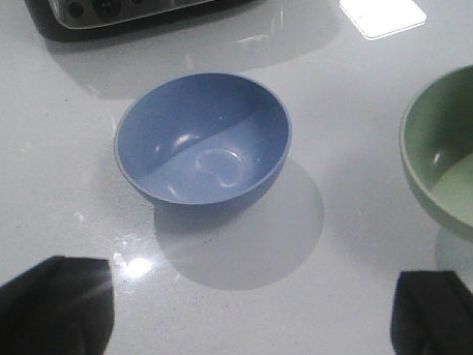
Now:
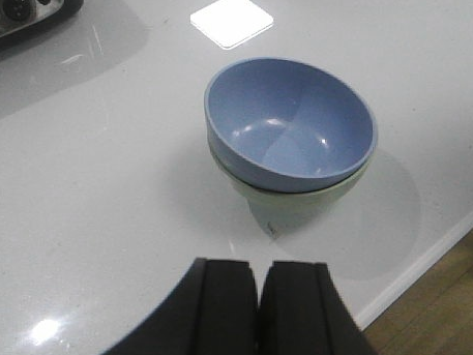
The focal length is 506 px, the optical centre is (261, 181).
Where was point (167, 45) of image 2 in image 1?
[355, 44]
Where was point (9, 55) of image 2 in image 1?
[198, 23]
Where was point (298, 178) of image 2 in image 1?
out of view
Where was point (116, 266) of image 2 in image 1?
[266, 273]
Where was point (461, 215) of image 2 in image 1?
out of view
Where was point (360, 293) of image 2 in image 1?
out of view
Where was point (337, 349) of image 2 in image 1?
on the gripper
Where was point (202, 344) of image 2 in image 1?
on the gripper
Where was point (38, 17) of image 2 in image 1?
out of view
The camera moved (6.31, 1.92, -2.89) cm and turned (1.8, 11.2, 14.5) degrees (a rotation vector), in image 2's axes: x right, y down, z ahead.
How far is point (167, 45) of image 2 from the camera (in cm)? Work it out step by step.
Same point in image 1: (355, 44)
Lens distortion: small
Without the rotation = (355, 44) rotated by (-1.8, -11.2, -14.5) degrees = (221, 56)
Parallax in x = 221 − 167 = 54 px
Pixels from centre = 221 − 261 = -40 px
Depth = (focal length × move right − pixels from centre × move ahead) ÷ parallax = (506 × 6.31 − (-40) × (-2.89)) ÷ 54 = (3192.86 − 115.6) ÷ 54 = 3077.26 ÷ 54 = 57.0 cm
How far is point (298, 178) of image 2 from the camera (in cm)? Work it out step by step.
Same point in image 1: out of view, so can't triangulate
Depth by eye ≈ 34.3 cm
